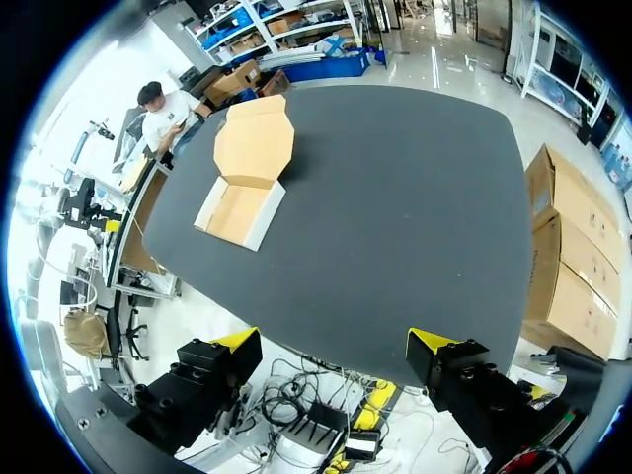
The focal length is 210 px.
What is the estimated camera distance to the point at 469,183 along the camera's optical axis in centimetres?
31.6

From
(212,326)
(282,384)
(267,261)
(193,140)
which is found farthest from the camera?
(212,326)

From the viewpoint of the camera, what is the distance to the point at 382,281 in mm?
314

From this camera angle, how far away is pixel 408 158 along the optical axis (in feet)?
1.198

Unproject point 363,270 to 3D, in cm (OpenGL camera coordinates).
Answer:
(5.2, -2.8, -32.8)

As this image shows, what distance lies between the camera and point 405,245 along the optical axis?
0.321 m

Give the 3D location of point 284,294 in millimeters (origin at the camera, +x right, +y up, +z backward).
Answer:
(-80, -74, -352)

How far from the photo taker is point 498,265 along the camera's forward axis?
26.5 cm

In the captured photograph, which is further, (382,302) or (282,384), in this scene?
(282,384)

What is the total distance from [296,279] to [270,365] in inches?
34.07

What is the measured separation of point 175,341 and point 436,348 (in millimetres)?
2042

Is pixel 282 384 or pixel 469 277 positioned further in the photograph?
pixel 282 384

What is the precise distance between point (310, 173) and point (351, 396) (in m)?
0.957

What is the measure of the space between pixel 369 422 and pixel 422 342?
1.076 meters

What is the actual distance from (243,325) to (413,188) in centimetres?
122.7

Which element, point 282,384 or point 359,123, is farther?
point 282,384

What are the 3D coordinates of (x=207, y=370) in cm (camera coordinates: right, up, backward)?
(-4.9, -4.7, -6.3)

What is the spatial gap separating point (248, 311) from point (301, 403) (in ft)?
2.686

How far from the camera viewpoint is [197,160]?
601mm

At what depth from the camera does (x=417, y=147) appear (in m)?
0.367

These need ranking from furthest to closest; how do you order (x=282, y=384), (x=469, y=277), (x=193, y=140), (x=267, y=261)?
(x=282, y=384), (x=193, y=140), (x=267, y=261), (x=469, y=277)

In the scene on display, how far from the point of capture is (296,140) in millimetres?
463

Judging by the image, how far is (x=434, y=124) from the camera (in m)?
0.374
